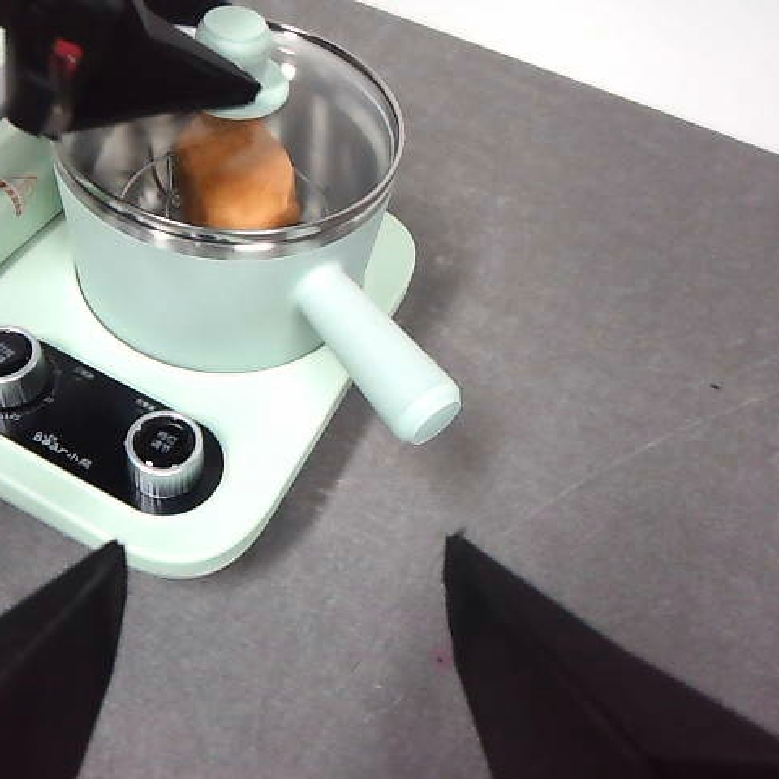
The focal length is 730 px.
Q1. After trading the spots of the steamer at pixel (192, 292) and the lid at pixel (352, 114), which way would the lid at pixel (352, 114) have moved in the picture, left or right?
A) left B) right
A1. A)

Q2. Seen from behind a backlit sign showing this photo, does the steamer at pixel (192, 292) appear to the right or left of the lid at pixel (352, 114)?
A) right B) left
A2. A)

Q3. If y counts upward from the bottom of the image, does min(y of the steamer at pixel (192, 292), y of the lid at pixel (352, 114)) equal the y of the steamer at pixel (192, 292)?
A) no B) yes
A3. B)

Q4. For the orange-brown potato at pixel (236, 171) to come early in a sideways sweep across the picture, which side should the sweep start on, right or left?
A) left B) right
A4. A)

